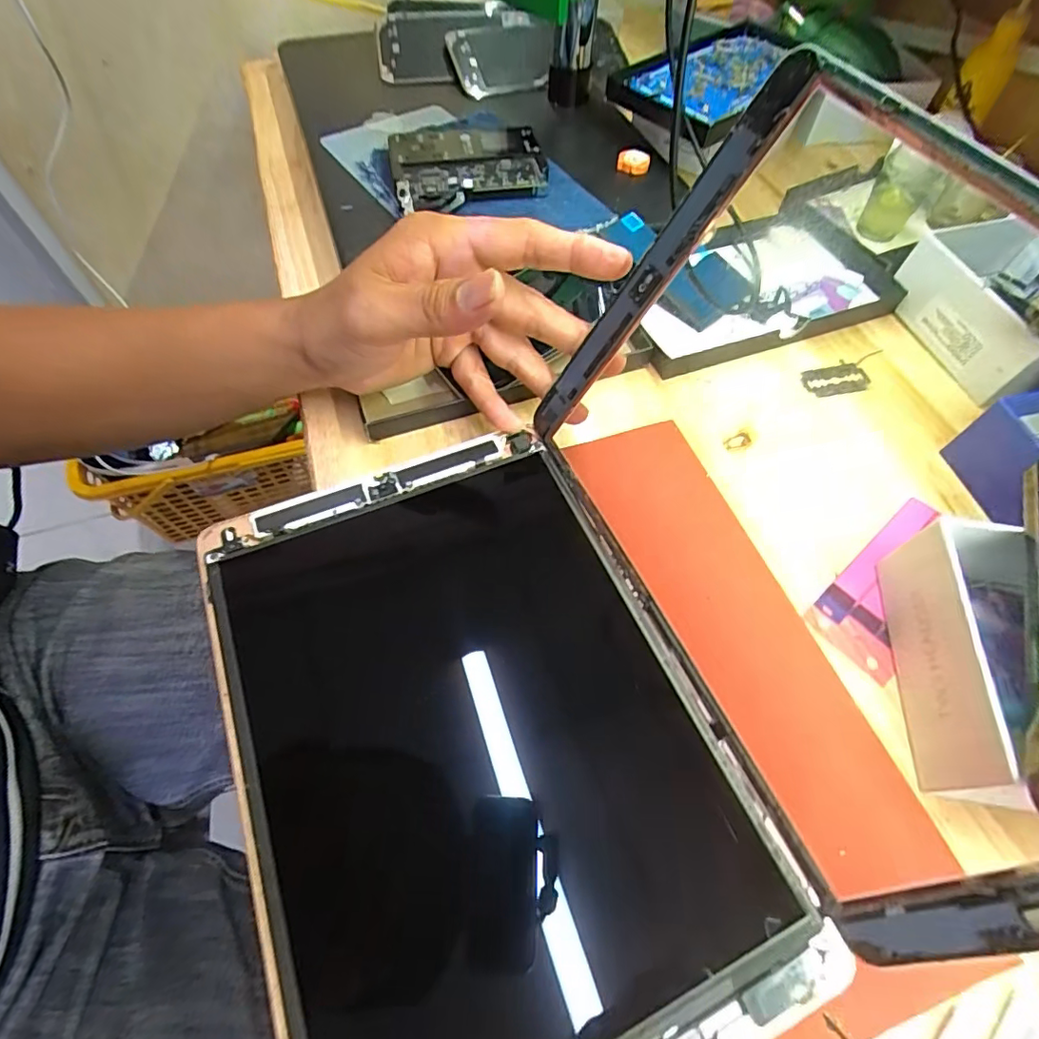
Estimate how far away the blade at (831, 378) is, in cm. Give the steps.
Edge pixels: (803, 386), (867, 374)
True size ≈ 3.9 cm
Apparent size = √((867 - 803)² + (386 - 374)²) = 65 px
Focal length ≈ 530 px
Depth = focal length · true size / apparent size = 530 · 3.9 / 65 = 31.8 cm
